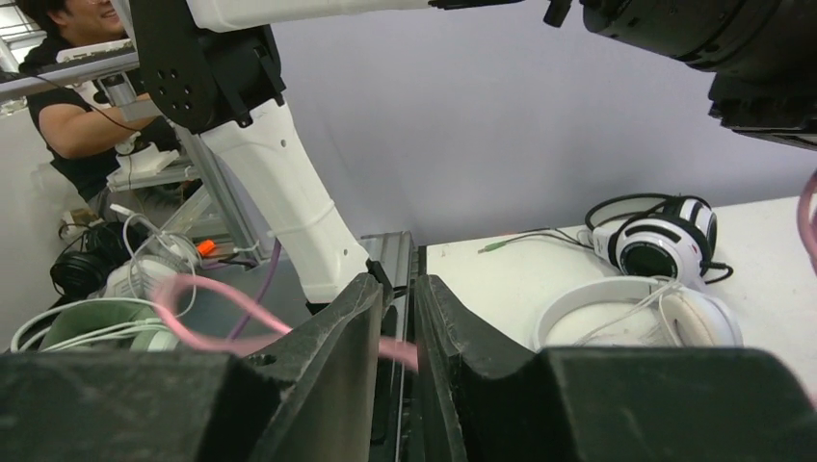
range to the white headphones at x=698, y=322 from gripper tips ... 39 cm
